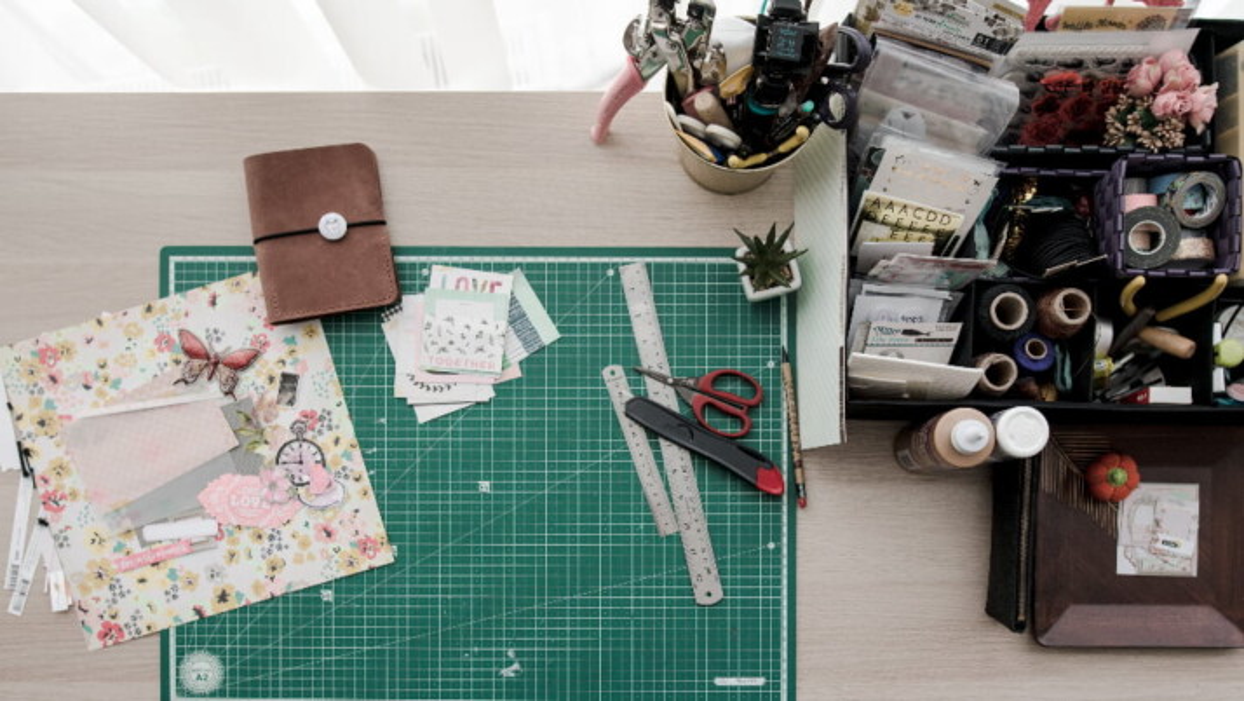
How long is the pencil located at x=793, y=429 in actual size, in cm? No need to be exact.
Approximately 15 centimetres.
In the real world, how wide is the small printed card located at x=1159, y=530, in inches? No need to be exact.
I'd put it at 3 inches.
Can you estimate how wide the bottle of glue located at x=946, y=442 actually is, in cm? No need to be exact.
My estimate is 5 centimetres.
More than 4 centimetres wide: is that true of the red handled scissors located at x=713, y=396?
yes
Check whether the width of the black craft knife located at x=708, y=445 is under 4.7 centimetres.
yes
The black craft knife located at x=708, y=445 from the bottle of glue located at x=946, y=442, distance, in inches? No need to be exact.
The distance is about 9 inches.
